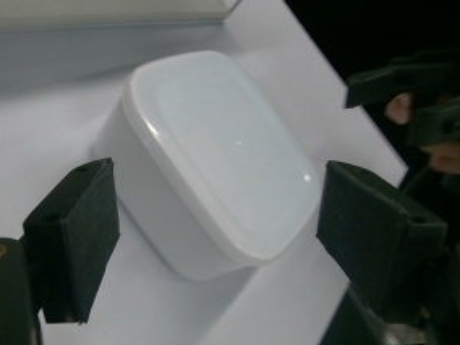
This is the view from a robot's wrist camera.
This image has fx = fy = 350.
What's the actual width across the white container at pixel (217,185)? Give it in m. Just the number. 0.118
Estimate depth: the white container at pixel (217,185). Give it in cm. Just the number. 17.6
